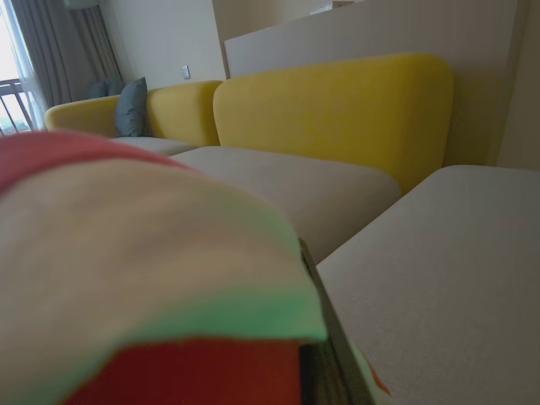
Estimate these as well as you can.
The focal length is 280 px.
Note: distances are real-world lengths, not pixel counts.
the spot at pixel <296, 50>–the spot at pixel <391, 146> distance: 83 cm.
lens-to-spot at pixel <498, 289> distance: 35 cm.
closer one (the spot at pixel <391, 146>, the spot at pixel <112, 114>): The spot at pixel <391, 146>.
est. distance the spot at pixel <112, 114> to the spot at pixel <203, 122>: 115 cm.
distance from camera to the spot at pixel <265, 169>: 90 cm.
